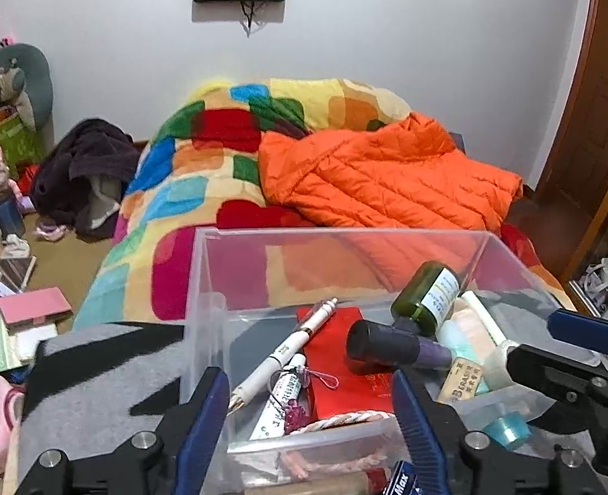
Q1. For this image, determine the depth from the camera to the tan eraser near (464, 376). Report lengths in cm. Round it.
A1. about 21 cm

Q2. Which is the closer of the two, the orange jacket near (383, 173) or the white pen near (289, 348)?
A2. the white pen

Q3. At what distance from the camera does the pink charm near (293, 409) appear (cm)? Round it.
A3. about 18 cm

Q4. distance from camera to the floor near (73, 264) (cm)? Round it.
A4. about 67 cm

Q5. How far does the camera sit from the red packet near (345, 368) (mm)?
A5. about 212 mm

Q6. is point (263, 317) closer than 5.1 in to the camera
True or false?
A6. false

